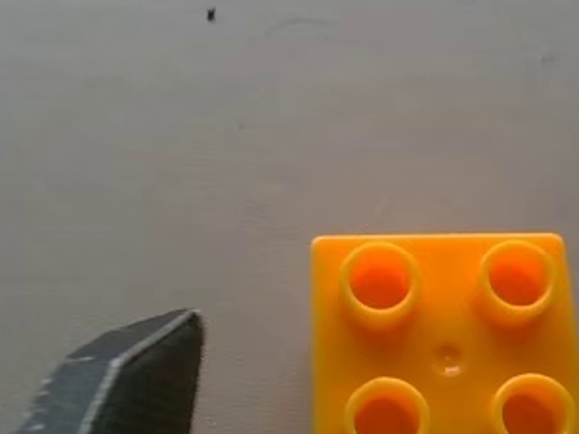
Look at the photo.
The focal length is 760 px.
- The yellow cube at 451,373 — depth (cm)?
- approximately 8.9 cm
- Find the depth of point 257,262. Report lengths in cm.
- approximately 12.4 cm
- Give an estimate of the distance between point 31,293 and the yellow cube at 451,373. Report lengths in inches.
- approximately 2.8 in
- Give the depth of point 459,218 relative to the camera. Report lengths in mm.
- approximately 129 mm
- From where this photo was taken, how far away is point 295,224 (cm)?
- approximately 12.8 cm
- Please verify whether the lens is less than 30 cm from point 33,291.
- yes
